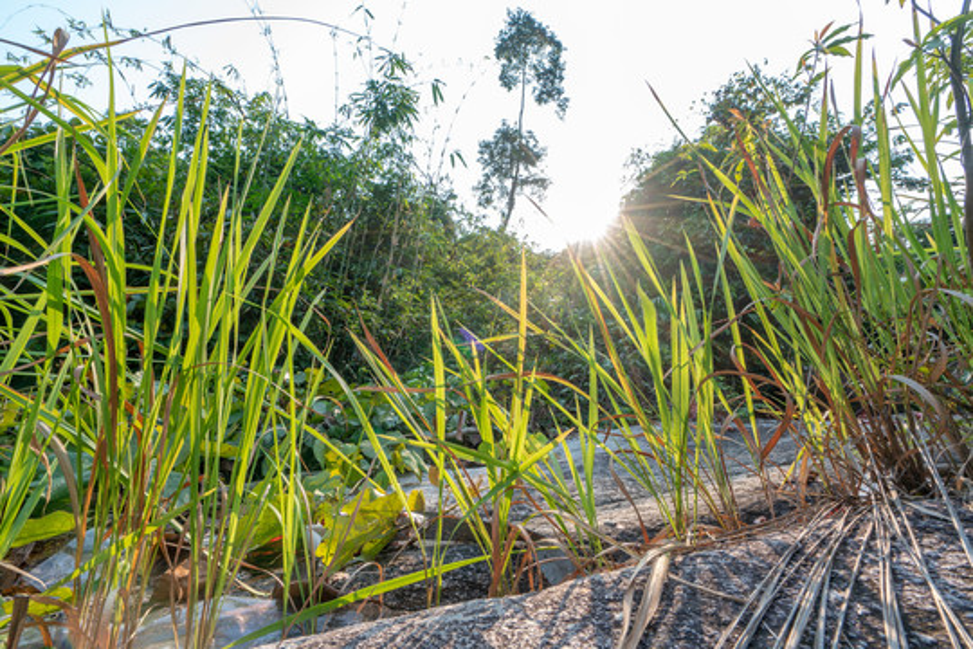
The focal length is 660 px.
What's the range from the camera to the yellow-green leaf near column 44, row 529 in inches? 31.7 inches
